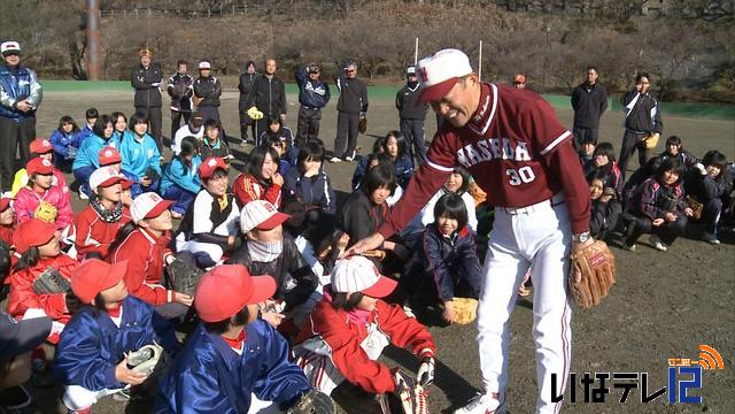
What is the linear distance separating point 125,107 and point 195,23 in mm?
27524

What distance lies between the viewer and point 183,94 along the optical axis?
12.8 meters

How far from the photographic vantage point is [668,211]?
23.3 ft

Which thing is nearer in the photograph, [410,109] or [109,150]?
[109,150]

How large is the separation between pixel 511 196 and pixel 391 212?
2.47ft

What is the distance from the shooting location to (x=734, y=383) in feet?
14.2

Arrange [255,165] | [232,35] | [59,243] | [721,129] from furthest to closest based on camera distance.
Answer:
[232,35]
[721,129]
[255,165]
[59,243]

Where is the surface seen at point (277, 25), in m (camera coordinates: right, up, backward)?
(-6.96, 13.97, -47.56)

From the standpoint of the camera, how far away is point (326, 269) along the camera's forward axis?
5.52 metres

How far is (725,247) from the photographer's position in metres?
7.41

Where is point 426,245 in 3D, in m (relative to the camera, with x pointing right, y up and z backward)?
(0.50, -0.33, -5.26)

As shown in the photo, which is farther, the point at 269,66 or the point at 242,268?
the point at 269,66

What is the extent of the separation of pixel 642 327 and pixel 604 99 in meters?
6.72

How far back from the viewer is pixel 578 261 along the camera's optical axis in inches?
123

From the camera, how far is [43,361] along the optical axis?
4.33m

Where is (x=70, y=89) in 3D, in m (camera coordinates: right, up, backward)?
(-13.84, 5.49, -28.70)

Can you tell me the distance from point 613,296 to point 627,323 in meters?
0.63

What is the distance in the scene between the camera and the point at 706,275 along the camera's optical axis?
21.4ft

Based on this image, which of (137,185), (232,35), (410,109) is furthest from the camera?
(232,35)

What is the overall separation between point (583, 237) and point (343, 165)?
9.09m

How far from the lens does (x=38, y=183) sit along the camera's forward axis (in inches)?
246

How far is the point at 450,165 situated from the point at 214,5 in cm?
5403

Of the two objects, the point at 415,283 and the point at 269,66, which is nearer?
the point at 415,283
